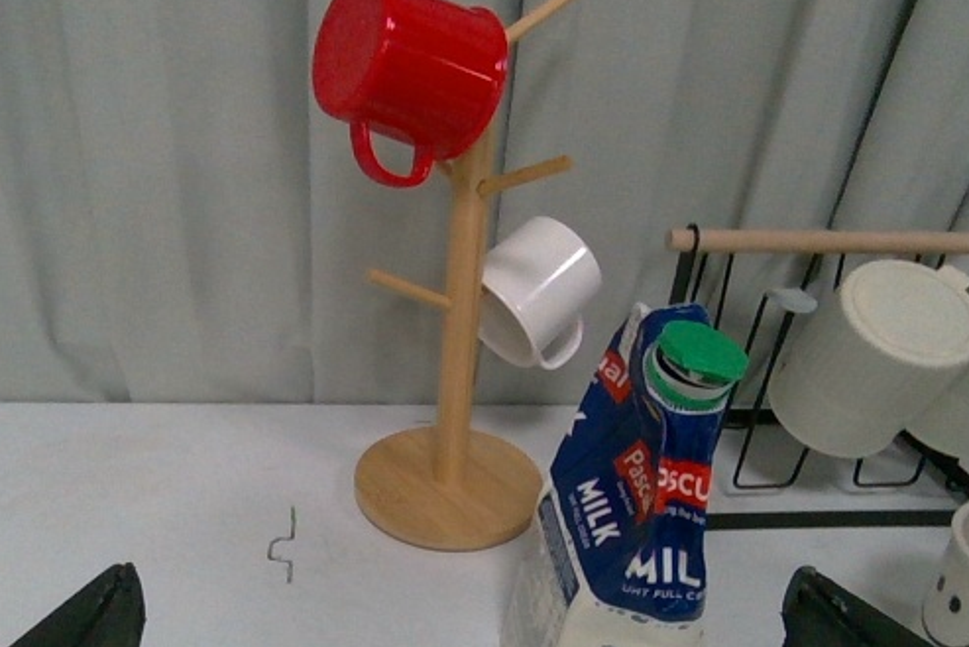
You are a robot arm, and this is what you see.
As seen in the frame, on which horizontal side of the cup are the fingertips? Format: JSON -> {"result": "left"}
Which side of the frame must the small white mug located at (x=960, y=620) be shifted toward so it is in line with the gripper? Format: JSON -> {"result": "left"}
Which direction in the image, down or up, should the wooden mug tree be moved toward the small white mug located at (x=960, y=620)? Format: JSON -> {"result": "down"}
